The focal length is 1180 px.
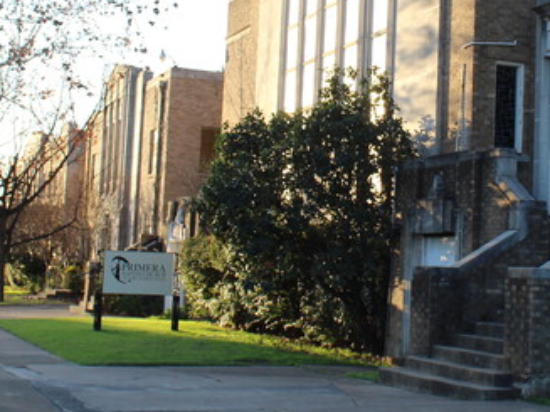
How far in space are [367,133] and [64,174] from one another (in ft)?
150

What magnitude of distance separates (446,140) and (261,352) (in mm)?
4816

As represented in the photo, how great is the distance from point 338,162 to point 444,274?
406 centimetres

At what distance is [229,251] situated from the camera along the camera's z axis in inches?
823

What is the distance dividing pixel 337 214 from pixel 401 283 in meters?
1.78

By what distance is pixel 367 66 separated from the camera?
922 inches

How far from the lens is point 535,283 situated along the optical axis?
1361 centimetres

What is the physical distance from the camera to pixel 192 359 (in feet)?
62.8

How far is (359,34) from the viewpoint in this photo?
947 inches

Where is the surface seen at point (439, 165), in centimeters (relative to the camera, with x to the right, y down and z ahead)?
(269, -65, 1913)

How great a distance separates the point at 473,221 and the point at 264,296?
455 cm

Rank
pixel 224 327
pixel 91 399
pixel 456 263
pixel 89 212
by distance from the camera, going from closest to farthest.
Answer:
1. pixel 91 399
2. pixel 456 263
3. pixel 224 327
4. pixel 89 212

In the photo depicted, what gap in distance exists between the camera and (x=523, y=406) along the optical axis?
13293mm

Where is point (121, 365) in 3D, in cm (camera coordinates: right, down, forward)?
(-222, 233, 1798)

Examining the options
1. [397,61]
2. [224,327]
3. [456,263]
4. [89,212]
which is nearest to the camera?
[456,263]

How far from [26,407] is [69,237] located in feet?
131

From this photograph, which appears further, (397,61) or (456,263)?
(397,61)

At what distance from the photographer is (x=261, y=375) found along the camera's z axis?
16.9m

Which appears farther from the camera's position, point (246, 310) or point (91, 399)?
point (246, 310)

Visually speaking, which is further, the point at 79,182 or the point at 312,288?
the point at 79,182

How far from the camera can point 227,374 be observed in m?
17.1

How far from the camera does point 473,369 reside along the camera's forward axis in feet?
47.8

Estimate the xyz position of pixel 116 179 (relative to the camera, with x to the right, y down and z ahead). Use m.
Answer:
(-6.78, -1.21, 52.07)
